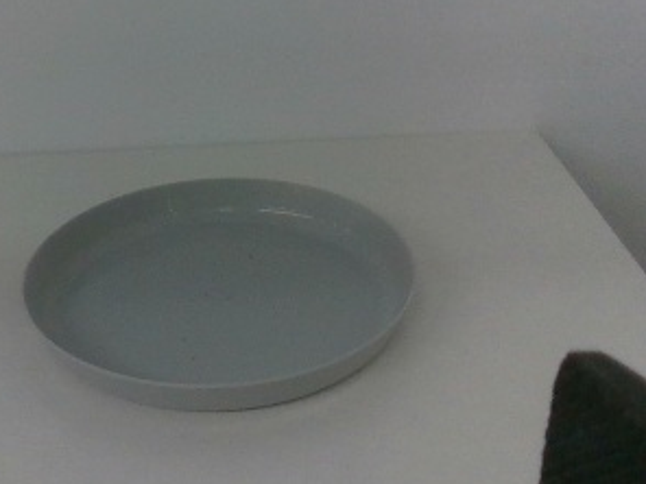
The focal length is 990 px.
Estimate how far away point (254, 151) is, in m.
0.648
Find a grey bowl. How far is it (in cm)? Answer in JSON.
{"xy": [221, 286], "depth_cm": 49.3}
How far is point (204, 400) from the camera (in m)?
0.406
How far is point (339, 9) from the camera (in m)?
0.620
